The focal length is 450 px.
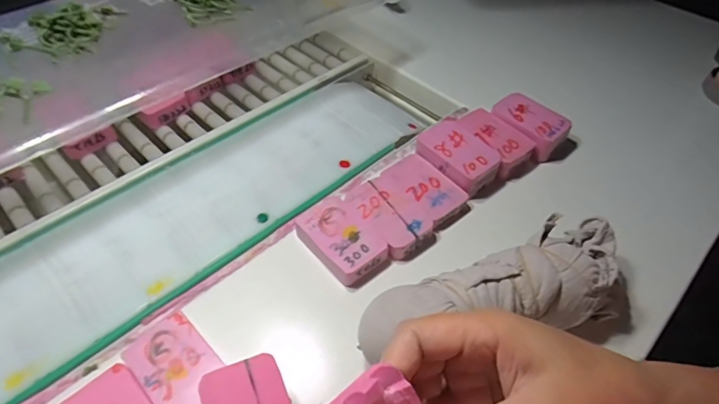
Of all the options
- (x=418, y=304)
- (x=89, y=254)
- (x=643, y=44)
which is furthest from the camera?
(x=643, y=44)

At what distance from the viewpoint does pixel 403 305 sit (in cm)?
27.4

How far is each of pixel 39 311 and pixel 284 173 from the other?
0.20 meters

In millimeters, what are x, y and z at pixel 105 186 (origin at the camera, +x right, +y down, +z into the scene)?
(-226, -14, 405)

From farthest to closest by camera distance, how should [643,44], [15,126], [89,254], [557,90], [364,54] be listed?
1. [557,90]
2. [643,44]
3. [364,54]
4. [89,254]
5. [15,126]

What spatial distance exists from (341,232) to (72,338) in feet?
0.64

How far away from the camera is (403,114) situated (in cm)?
48.0

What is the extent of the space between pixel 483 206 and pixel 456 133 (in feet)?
0.24

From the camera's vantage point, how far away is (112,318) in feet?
1.02

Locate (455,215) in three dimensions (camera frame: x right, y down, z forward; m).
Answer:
(0.082, 0.012, 0.390)

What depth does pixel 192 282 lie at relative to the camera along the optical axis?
1.110ft

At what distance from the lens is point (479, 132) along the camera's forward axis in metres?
0.43

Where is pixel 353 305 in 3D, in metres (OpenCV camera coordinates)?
(-0.004, 0.076, 0.334)

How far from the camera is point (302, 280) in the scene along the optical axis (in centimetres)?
34.9

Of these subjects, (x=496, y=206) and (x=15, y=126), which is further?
(x=496, y=206)

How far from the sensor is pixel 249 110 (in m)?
0.48

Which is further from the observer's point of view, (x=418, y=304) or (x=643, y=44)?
(x=643, y=44)

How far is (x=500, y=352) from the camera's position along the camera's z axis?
20.8cm

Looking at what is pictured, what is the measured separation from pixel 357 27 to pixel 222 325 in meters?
0.44

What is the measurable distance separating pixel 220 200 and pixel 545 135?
11.77 inches

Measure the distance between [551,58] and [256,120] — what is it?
52.3 centimetres

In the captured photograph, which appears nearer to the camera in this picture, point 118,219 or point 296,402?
point 296,402

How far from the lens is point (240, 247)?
36.0cm
